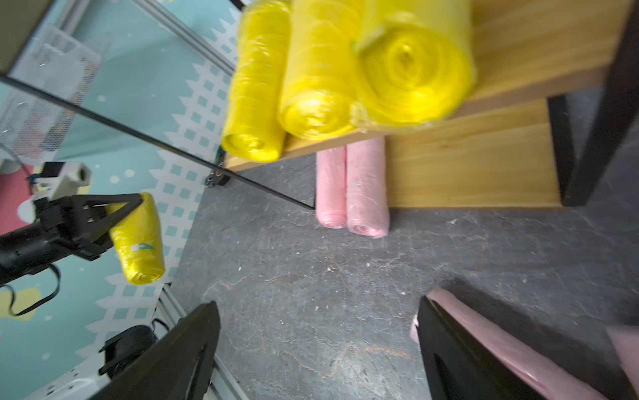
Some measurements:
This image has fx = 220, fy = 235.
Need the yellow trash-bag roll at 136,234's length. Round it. About 0.10 m.
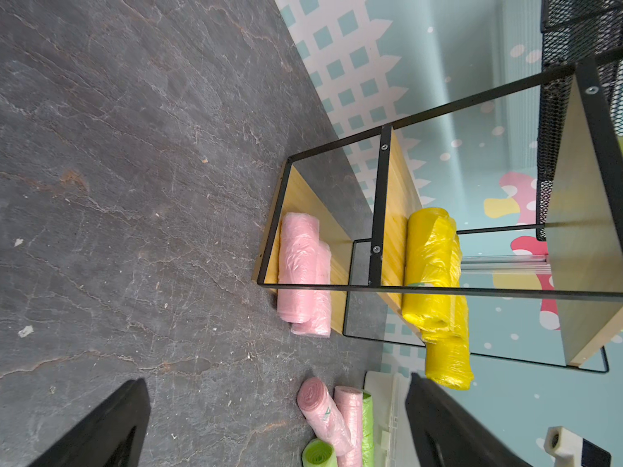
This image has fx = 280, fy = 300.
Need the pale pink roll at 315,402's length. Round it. About 0.14 m.
